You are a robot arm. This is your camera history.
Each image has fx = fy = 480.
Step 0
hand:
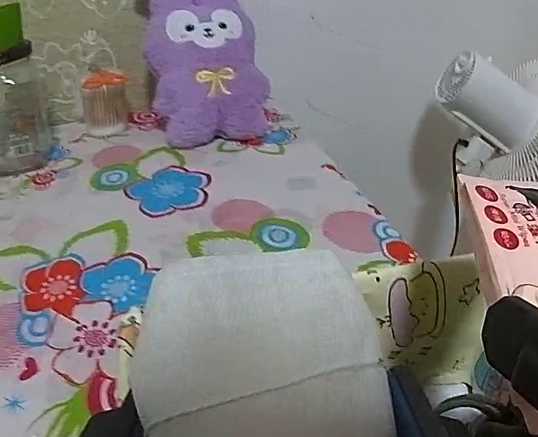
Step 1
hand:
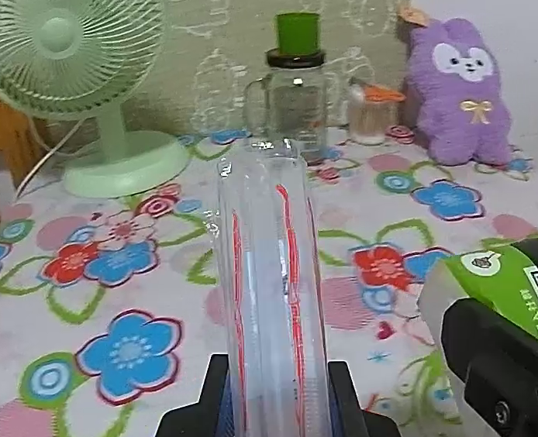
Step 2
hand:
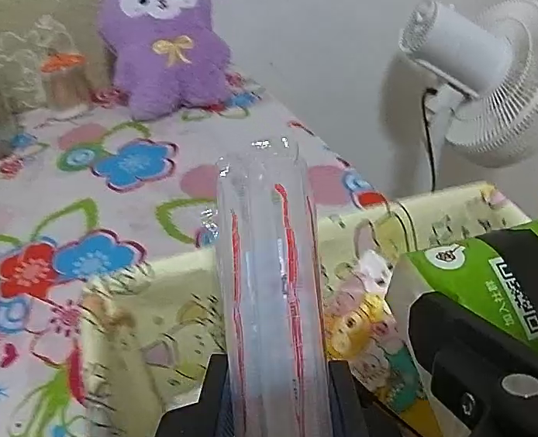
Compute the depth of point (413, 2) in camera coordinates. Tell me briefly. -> Estimated at 0.732 m.
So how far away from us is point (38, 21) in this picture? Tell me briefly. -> Close to 0.528 m.
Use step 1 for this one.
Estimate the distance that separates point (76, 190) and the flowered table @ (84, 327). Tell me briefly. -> Straight line: 0.250 m.
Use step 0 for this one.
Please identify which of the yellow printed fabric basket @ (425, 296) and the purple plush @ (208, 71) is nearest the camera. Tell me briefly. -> The yellow printed fabric basket, I think.
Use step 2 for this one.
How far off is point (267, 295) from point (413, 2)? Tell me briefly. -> It's about 0.772 m.
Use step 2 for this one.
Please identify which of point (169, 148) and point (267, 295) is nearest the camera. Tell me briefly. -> Point (267, 295) is closer to the camera.
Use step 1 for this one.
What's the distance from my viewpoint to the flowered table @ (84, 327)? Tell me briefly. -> I'd estimate 0.364 m.
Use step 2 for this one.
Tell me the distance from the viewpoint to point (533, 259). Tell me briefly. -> The camera is 0.113 m from point (533, 259).
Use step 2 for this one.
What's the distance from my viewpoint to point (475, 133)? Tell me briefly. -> 0.658 m, roughly.
